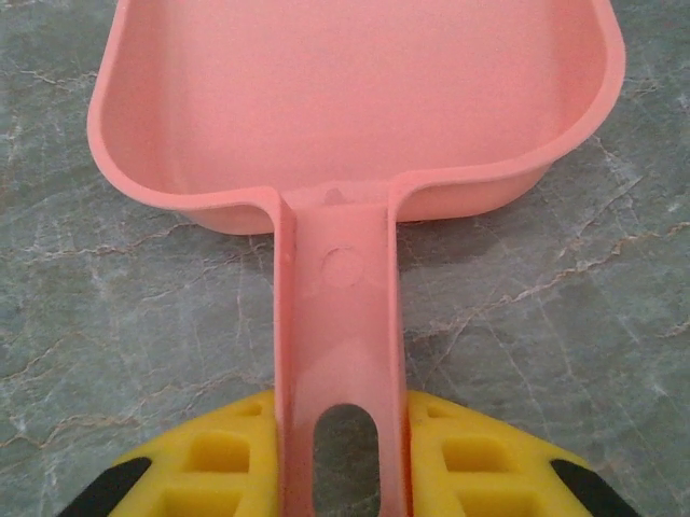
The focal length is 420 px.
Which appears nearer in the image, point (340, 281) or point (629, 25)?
point (340, 281)

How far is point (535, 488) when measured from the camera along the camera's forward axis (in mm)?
57

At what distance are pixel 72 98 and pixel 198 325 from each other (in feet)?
0.339

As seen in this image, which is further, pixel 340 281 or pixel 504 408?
pixel 504 408

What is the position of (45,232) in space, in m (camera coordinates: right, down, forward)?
(-0.105, -0.008, 0.144)

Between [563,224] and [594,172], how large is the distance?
0.78 inches

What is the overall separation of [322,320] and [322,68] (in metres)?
0.091

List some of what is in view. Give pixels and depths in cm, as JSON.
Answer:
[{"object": "dustpan", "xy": [356, 97], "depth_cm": 13.5}]

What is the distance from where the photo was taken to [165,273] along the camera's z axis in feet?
0.444

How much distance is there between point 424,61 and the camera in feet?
0.441

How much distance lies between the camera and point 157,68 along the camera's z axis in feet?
0.458

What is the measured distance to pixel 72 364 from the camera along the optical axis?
0.430 ft

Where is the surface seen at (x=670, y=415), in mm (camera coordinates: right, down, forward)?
(84, 42, 109)

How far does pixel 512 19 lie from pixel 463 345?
0.342ft

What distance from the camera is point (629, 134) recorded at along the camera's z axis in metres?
0.130

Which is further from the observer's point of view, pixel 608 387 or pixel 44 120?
pixel 44 120

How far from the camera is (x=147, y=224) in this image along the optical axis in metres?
0.140

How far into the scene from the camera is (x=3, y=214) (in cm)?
14.8
